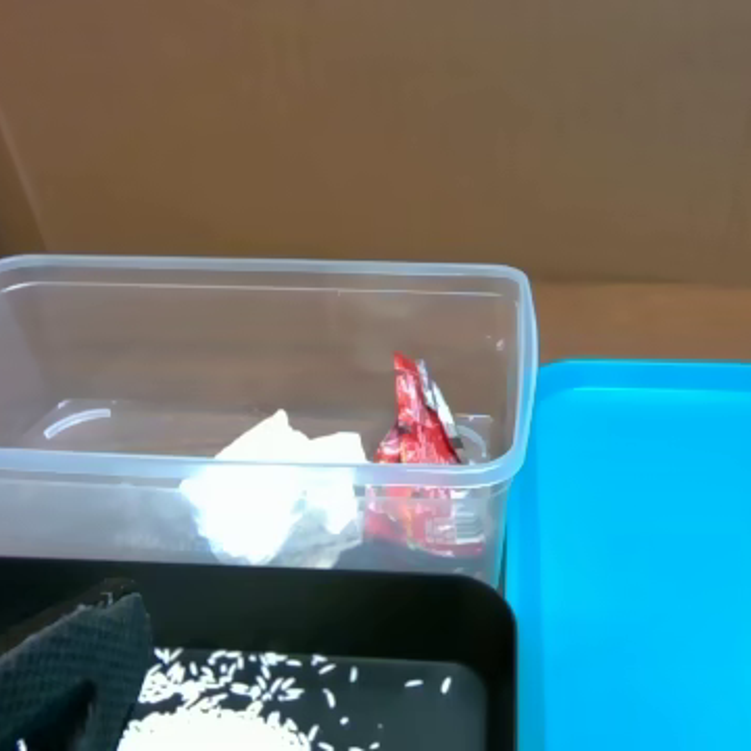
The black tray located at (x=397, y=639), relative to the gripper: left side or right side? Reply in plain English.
To grasp the black tray located at (x=397, y=639), the jaws have to slide left.
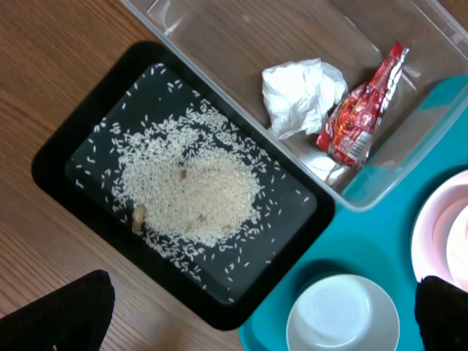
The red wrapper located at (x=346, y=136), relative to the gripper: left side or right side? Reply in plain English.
To grasp the red wrapper located at (x=346, y=136), the jaws have to slide right.
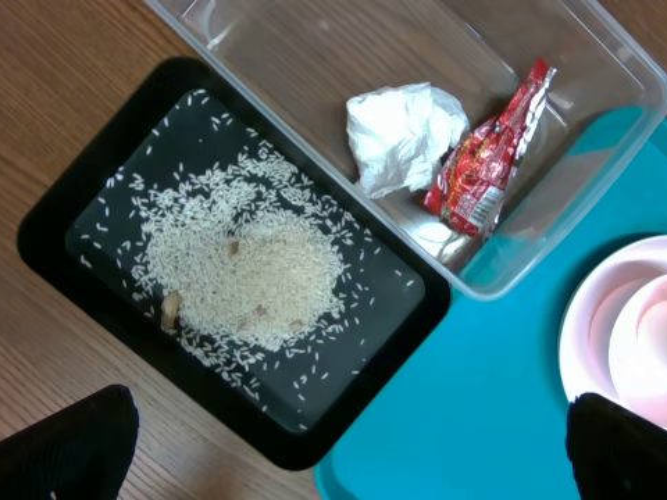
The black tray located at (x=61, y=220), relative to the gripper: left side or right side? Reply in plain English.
To grasp the black tray located at (x=61, y=220), the jaws have to slide left.
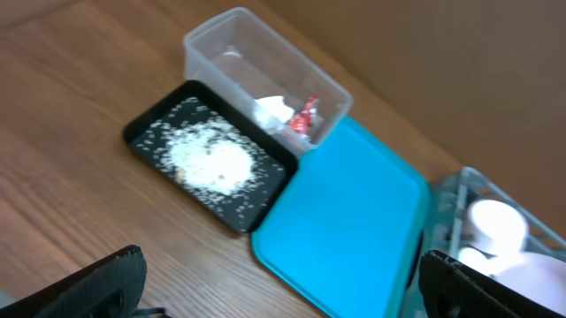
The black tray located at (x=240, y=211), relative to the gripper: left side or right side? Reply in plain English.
To grasp the black tray located at (x=240, y=211), the jaws have to slide left.
